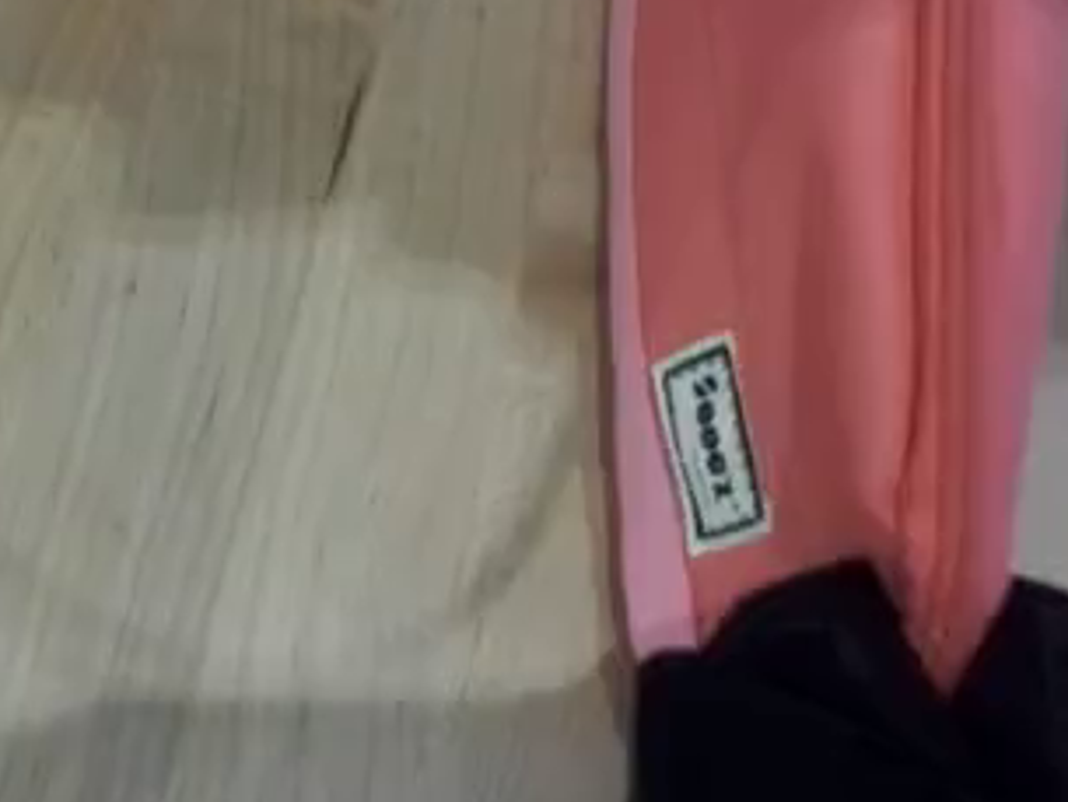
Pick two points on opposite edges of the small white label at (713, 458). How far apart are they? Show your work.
Physical size ≈ 3.7 cm
Edge pixels: (690, 349), (732, 544)
Size in pixels = √((732 − 690)² + (544 − 349)²) = 199 px
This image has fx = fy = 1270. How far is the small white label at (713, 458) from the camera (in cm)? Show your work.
Depth = focal length × physical size / size in pixels = 1270 × 3.7 / 199 = 23.6 cm
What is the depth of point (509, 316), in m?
0.275
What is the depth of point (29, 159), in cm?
26.9
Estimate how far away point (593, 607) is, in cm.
26.1
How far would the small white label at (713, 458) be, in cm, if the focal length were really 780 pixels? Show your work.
Depth = focal length × physical size / size in pixels = 780 × 3.7 / 199 = 14.5 cm
